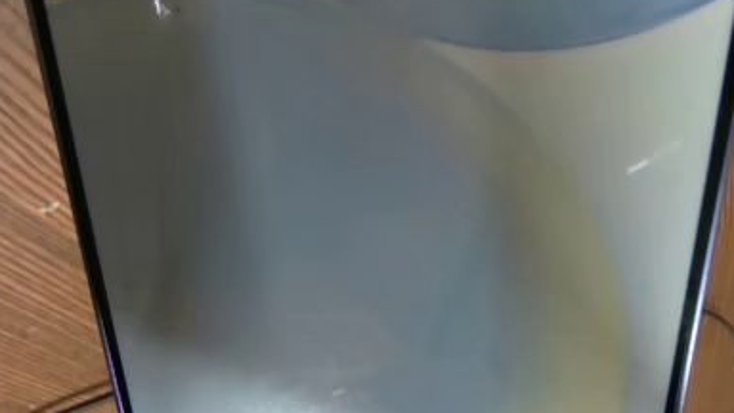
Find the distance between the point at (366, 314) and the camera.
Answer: approx. 3.0 inches
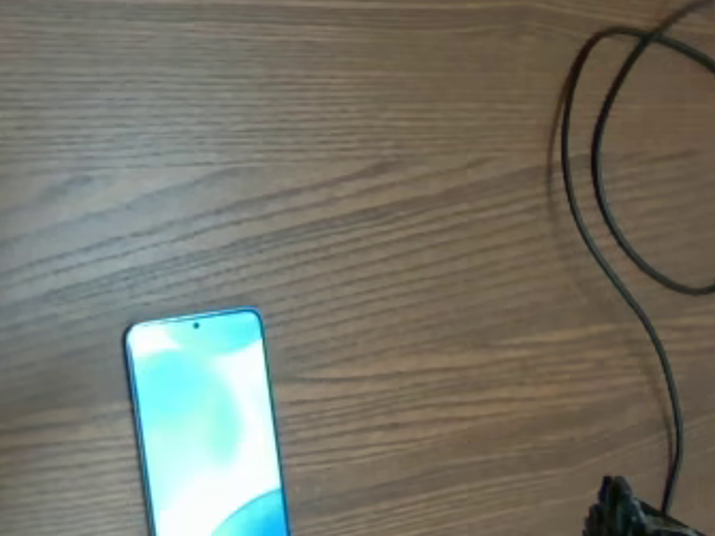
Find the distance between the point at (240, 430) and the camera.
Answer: approx. 14.5 inches
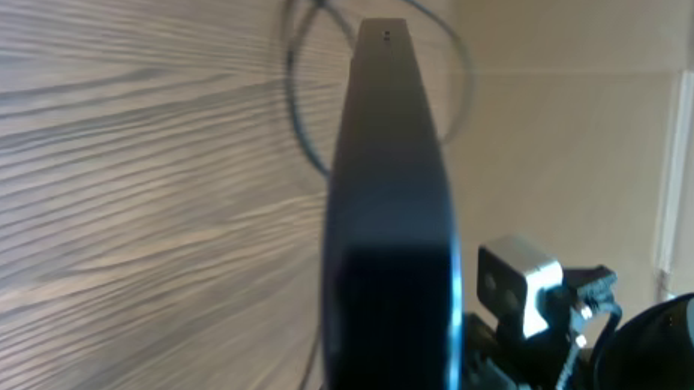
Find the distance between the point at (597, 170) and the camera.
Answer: approx. 35.1 inches
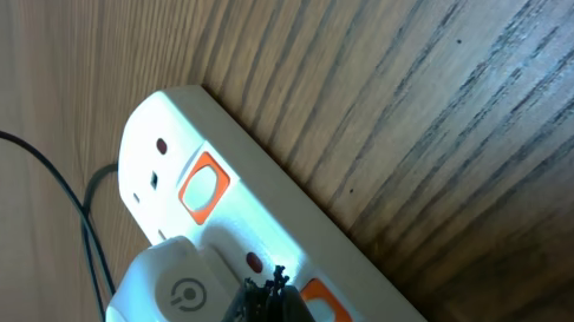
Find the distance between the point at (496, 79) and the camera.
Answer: approx. 3.1 inches
